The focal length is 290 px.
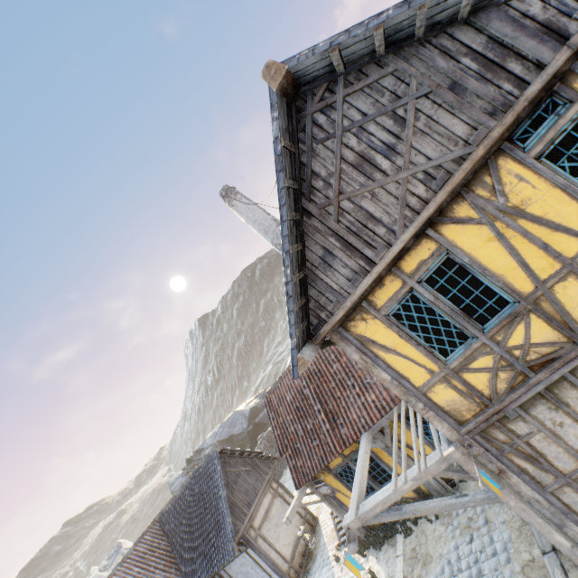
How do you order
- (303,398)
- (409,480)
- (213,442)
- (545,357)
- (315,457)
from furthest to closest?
1. (213,442)
2. (303,398)
3. (315,457)
4. (409,480)
5. (545,357)

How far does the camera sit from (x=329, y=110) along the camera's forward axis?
4457 millimetres

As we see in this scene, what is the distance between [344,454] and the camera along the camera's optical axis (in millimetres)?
9633

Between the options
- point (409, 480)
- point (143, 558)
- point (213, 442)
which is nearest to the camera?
point (409, 480)

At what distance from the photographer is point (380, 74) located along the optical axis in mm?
4090

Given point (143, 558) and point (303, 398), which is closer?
point (303, 398)

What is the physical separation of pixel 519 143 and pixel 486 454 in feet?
16.4

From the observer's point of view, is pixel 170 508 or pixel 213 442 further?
pixel 213 442

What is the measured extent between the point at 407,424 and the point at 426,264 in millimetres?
6096

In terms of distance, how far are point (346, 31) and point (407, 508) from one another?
8211mm

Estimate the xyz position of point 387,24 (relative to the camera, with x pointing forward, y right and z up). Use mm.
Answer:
(3512, 1202, 3210)

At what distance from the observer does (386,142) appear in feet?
14.0

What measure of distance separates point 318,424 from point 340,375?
1.87 meters

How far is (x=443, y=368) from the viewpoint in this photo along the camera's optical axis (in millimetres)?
4922

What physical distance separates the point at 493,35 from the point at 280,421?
12021mm

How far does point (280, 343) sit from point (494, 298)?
7498cm

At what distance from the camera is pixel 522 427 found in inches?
187

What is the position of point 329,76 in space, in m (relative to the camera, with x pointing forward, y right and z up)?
(4.32, 0.60, 3.18)

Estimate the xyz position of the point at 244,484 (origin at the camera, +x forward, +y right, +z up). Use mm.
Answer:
(13352, -2065, -9033)

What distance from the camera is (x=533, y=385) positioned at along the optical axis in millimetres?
4504

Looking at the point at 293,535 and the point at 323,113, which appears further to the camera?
the point at 293,535

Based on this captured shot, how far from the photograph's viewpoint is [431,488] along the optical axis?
8.48 metres

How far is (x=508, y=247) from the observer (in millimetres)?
4242
